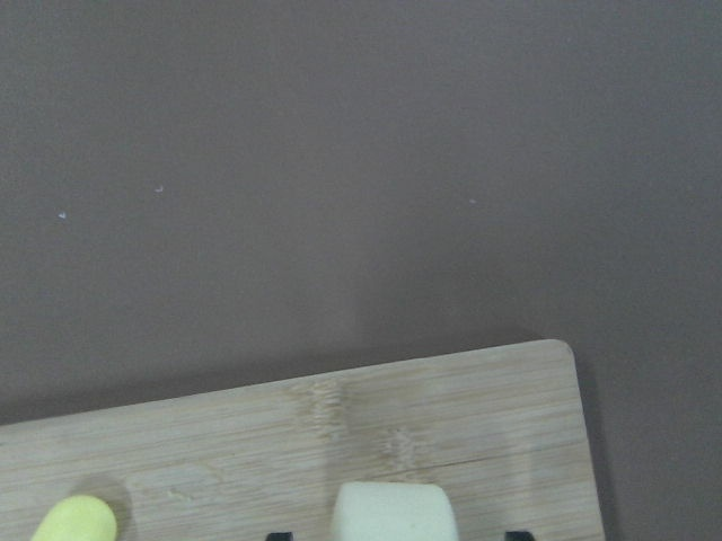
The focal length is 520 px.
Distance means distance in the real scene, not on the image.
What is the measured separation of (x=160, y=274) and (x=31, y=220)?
52mm

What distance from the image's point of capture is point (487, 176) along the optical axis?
0.197m

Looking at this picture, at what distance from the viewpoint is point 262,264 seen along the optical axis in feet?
0.631

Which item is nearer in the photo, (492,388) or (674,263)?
(492,388)

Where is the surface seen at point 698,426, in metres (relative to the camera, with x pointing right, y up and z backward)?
(0.125, -0.057, -0.193)

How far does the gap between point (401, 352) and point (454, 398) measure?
2.6cm

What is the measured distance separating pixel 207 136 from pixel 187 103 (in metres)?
0.015

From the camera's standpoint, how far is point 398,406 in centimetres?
17.4

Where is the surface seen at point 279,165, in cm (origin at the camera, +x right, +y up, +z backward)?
(-3.1, 4.0, -19.5)

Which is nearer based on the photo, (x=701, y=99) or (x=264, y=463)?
(x=264, y=463)

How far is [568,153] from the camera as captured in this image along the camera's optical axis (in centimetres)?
19.8

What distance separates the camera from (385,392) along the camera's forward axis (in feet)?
0.573

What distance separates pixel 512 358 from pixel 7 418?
17.9 cm

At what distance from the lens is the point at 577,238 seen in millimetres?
196

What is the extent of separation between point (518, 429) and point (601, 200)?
91mm

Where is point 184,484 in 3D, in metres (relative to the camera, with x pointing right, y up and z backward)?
(-0.058, -0.069, -0.170)

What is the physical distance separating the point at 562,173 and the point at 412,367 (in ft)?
0.307

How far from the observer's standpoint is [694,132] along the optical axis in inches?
7.90

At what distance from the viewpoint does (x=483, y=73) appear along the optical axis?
19.9cm

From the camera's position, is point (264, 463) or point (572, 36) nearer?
point (264, 463)

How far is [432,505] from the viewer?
150 millimetres
